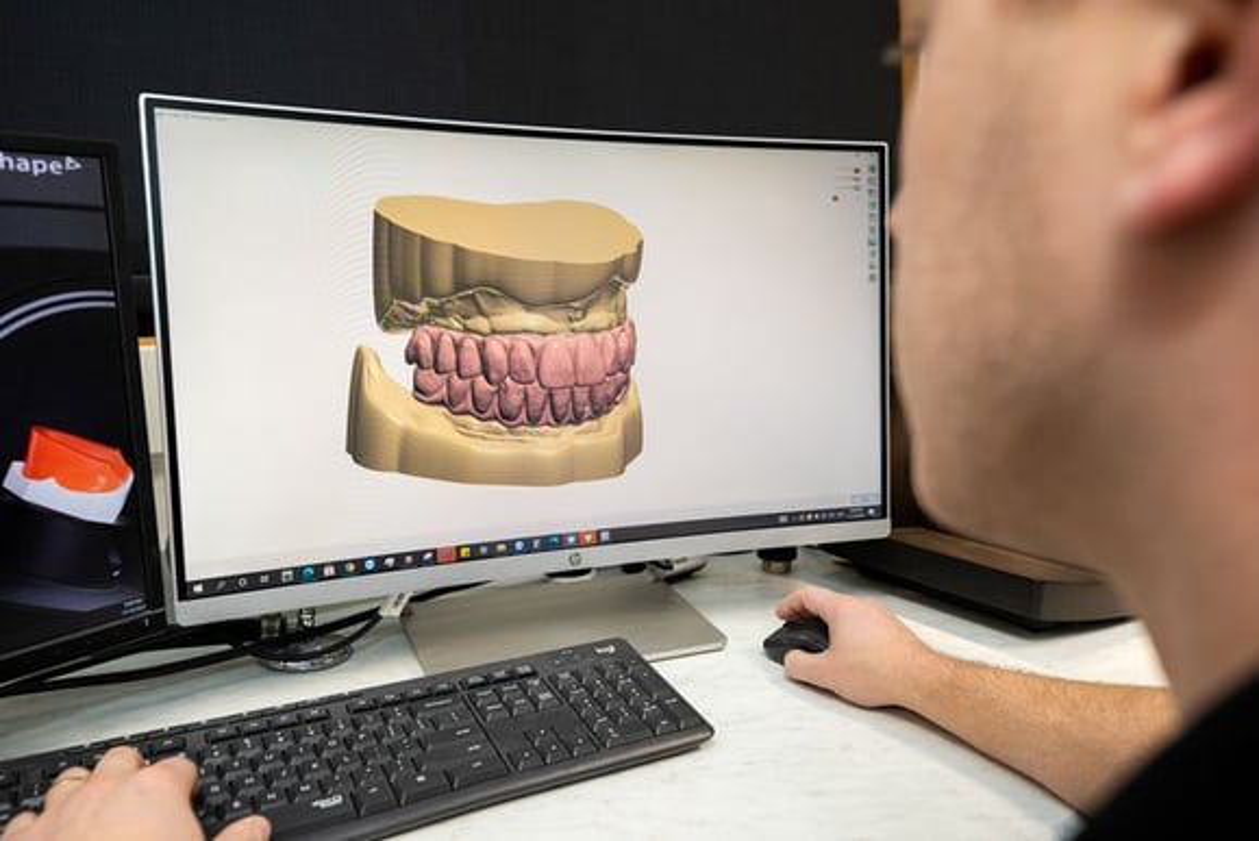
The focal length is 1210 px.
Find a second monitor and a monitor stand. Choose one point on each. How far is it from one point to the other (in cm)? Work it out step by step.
Second monitor: pixel (503, 350), depth ≈ 92.9 cm
Monitor stand: pixel (557, 620), depth ≈ 100.0 cm
Offset across the image ≈ 22.2 cm
Depth offset = 100.0 − 92.9 = 7.1 cm
Straight-line distance = √(offset across the image² + depth offset²) = √(22.2² + 7.1²) = 23.3 cm
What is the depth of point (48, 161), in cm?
77.0
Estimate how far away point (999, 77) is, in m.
0.516
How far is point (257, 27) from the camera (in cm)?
131.7
